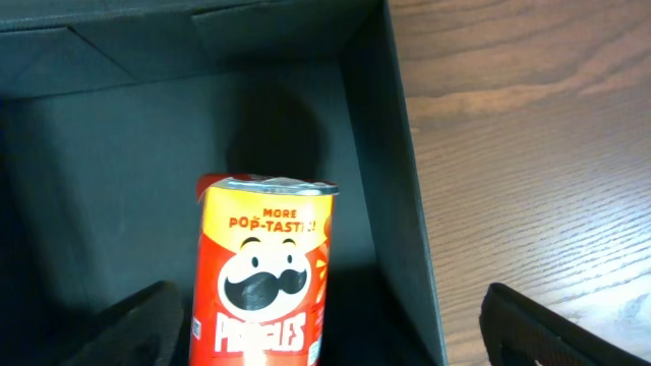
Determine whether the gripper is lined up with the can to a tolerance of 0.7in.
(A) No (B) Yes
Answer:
(A)
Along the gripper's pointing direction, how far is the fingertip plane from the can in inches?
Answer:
0.7in
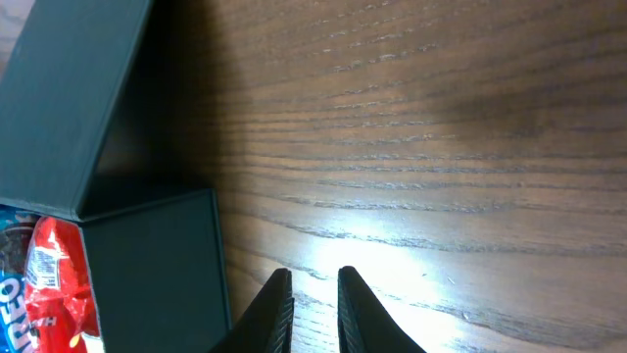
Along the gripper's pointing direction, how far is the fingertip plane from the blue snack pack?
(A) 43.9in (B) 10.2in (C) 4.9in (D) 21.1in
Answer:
(C)
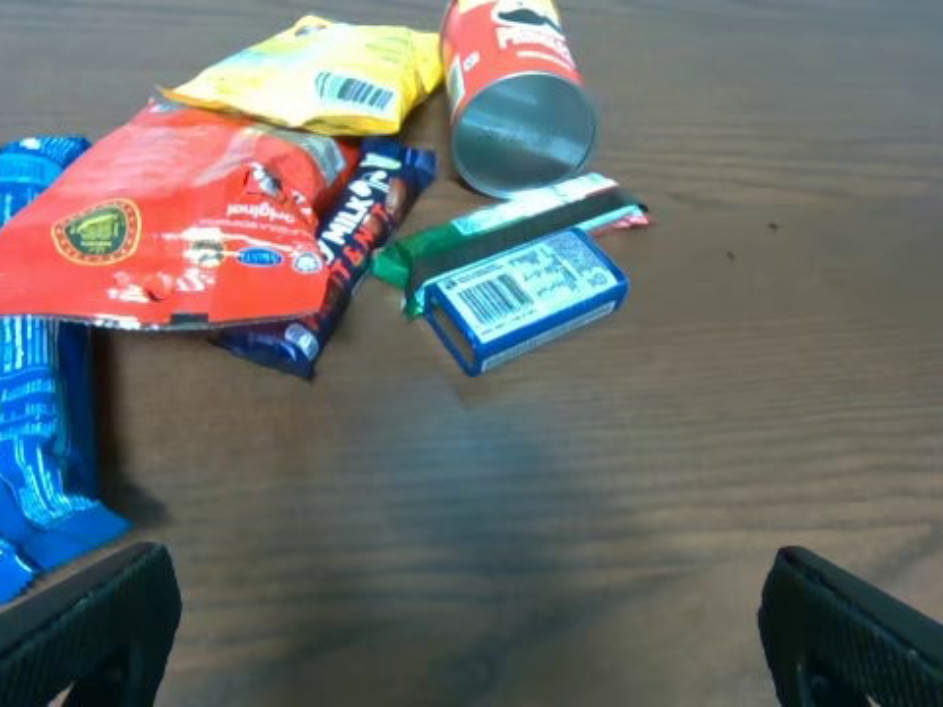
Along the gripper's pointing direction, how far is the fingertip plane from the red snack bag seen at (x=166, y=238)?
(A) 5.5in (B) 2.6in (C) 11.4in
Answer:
(A)
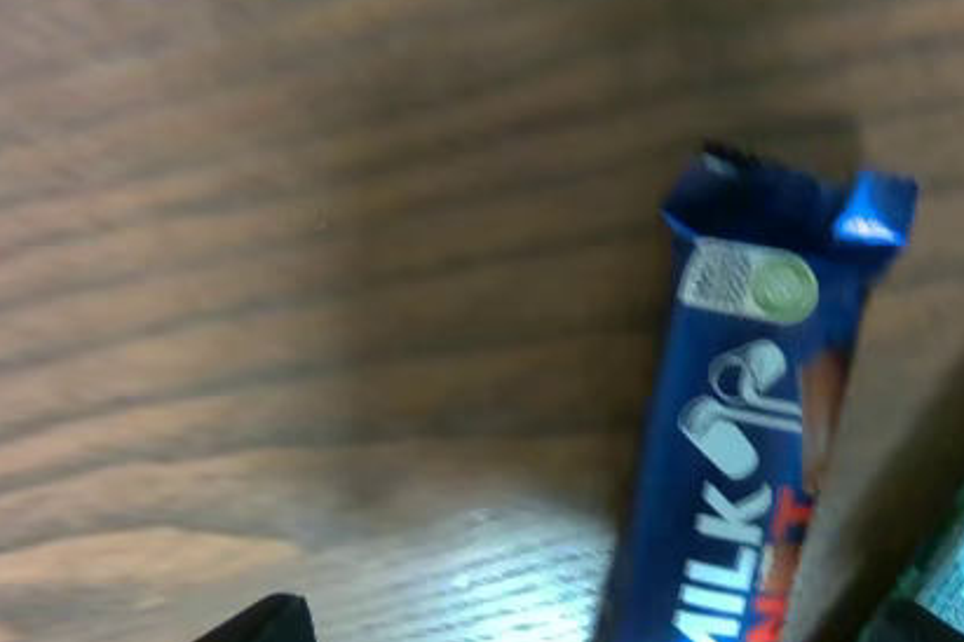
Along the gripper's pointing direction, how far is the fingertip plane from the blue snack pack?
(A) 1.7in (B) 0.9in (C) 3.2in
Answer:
(A)
